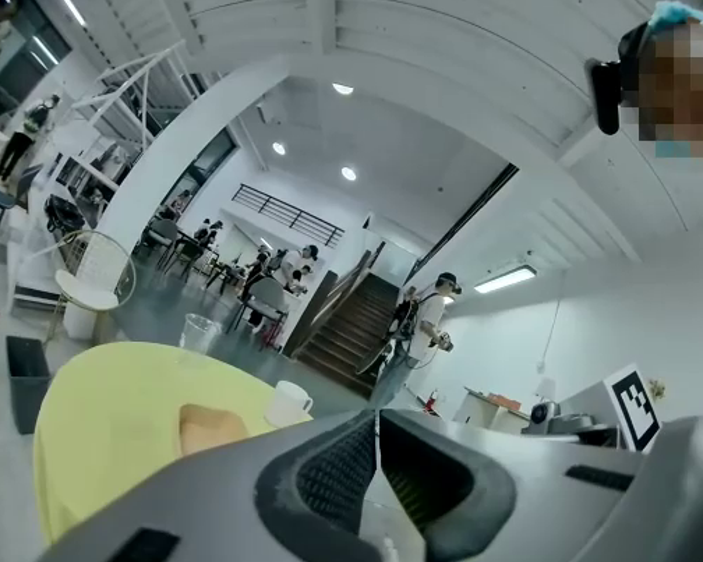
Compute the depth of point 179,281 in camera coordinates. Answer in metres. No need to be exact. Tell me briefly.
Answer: Estimated at 3.1 m.
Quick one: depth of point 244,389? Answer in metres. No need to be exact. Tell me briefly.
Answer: Roughly 0.5 m from the viewpoint.
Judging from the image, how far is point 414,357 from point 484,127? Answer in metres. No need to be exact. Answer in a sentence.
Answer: It's about 2.0 m.
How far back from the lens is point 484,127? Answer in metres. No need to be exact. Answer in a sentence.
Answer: It's roughly 1.2 m from the lens.
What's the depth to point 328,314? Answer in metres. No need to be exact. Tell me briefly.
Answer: Roughly 3.7 m from the viewpoint.
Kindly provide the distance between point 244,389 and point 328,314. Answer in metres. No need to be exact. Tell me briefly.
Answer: About 3.3 m apart.
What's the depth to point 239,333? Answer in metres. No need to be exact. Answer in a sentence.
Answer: Point 239,333 sits about 2.4 m away.
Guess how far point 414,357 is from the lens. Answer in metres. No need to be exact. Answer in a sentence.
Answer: Its depth is about 1.8 m.
